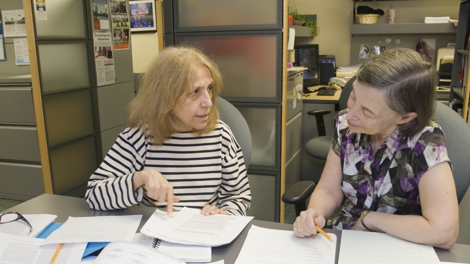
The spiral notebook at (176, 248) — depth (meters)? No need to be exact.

Depth: 1.20 meters.

